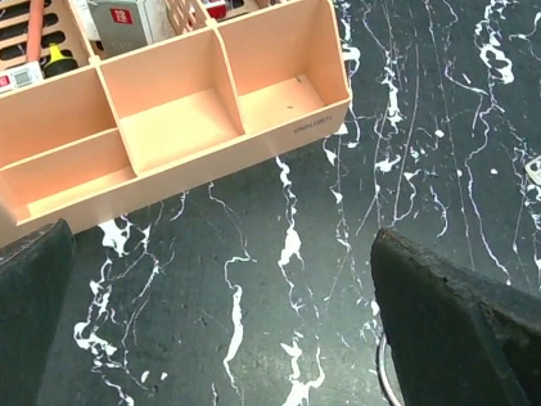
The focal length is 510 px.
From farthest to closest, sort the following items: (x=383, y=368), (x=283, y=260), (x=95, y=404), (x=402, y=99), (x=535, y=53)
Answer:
(x=535, y=53) → (x=402, y=99) → (x=283, y=260) → (x=383, y=368) → (x=95, y=404)

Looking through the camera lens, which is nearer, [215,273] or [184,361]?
[184,361]

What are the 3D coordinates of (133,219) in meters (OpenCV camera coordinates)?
(-0.098, 0.011, 0.354)

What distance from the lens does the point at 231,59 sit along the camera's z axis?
35.6 centimetres

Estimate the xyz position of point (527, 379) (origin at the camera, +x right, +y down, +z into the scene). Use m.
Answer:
(0.037, 0.026, 0.078)

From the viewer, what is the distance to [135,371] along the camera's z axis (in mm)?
313

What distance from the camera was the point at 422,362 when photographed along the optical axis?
0.379ft

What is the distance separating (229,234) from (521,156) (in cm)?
23.4

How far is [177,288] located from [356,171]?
15.8 cm

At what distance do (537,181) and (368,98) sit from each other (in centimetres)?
14.1

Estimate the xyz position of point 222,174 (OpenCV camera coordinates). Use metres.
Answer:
(-0.036, -0.022, 0.372)

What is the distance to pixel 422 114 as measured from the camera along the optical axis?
41.3cm

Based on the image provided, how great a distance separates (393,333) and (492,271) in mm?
258

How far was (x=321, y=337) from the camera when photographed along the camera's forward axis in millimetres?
332

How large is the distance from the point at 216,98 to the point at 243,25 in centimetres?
6.0

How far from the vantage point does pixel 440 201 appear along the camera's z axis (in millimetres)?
381

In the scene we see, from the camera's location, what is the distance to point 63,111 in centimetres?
31.0

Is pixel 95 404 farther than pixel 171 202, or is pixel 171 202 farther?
pixel 171 202

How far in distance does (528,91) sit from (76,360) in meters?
0.405

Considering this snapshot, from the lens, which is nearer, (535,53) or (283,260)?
(283,260)

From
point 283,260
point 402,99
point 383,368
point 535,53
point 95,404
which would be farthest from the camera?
point 535,53

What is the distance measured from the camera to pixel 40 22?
0.412m

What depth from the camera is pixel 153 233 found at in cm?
35.2
